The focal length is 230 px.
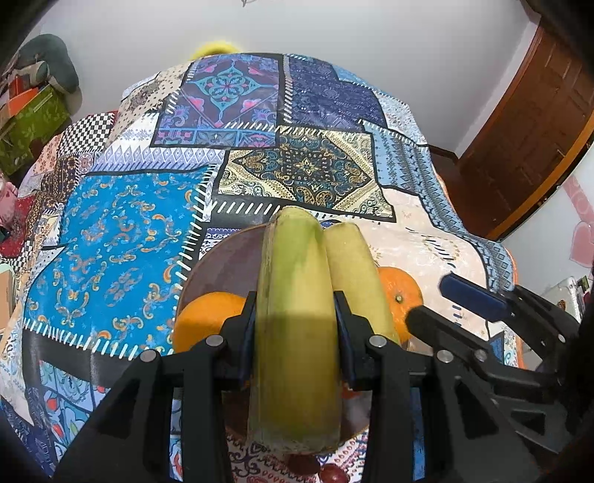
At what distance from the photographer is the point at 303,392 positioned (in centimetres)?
6.7

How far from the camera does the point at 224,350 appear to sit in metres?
0.073

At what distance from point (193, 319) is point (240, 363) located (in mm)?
58

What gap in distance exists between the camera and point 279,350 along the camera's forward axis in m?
0.076

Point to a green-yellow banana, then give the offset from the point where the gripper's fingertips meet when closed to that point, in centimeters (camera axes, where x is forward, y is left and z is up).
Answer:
(293, 334), offset (-5.1, 0.1, 0.0)

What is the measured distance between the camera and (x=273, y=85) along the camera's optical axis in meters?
0.344

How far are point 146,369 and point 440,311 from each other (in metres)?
0.255

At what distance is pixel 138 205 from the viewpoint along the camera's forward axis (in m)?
0.207

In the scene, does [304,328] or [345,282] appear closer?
[304,328]

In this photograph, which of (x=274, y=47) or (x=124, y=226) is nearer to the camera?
(x=124, y=226)

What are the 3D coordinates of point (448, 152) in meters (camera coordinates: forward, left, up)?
(1.744, -1.460, 0.849)

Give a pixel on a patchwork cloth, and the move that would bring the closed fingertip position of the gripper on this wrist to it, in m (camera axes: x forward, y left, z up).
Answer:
(122, 241), offset (0.050, 0.176, 0.033)

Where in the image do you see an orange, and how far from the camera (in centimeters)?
(208, 319), 11.4 centimeters

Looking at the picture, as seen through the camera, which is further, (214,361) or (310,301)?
(310,301)

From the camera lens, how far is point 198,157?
0.297 metres

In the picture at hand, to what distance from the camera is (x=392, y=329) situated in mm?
114

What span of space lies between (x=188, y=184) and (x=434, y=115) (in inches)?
74.91

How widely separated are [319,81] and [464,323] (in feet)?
1.647

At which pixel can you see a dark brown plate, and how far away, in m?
(222,259), 0.175 m

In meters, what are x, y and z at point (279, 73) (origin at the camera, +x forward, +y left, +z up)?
(0.365, 0.036, 0.331)

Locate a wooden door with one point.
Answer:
(538, 130)

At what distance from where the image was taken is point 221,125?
31.6 centimetres
